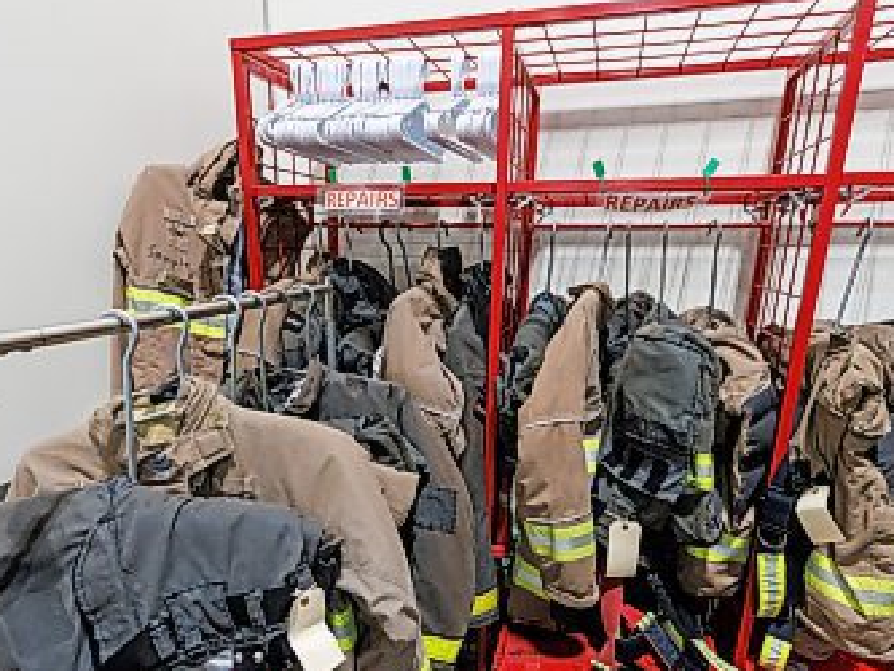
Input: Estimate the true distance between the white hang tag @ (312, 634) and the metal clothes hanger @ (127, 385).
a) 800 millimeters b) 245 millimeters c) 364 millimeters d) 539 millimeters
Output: c
